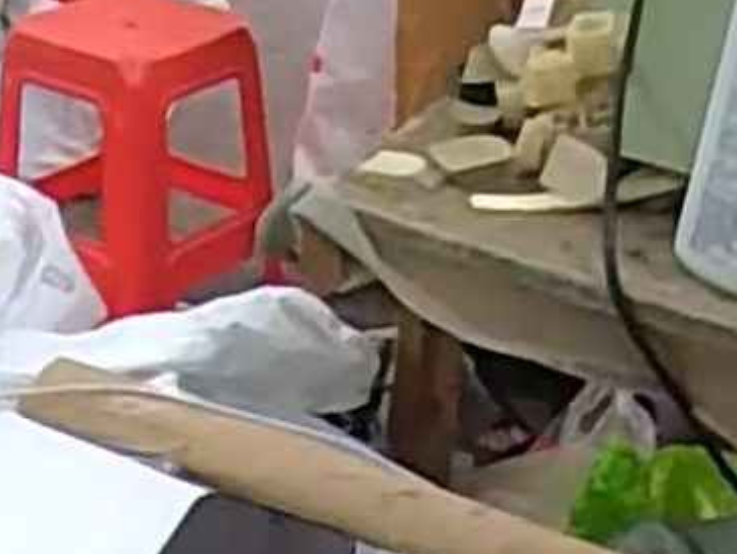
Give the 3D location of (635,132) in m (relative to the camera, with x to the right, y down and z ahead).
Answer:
(0.186, -0.101, 1.066)

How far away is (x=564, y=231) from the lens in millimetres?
1068

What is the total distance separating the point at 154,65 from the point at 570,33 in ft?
3.494

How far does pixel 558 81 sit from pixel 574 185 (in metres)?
0.123

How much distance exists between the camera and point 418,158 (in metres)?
1.109

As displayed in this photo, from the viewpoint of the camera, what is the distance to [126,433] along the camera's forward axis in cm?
68.9

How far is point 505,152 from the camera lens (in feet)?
3.743

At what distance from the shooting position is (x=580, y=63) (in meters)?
1.158

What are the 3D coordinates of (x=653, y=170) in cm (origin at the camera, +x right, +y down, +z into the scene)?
(20.1, -7.5, 107.9)

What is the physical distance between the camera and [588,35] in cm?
115.5

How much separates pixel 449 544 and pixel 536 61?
624 millimetres

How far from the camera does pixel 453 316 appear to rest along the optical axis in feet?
3.489

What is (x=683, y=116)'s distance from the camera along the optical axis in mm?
1051

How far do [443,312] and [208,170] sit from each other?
4.930 ft

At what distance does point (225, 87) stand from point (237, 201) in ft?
1.219

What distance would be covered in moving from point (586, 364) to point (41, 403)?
46.8cm

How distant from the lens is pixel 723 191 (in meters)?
0.980

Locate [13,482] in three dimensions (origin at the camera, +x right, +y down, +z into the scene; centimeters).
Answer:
(-19.8, 11.4, 78.0)
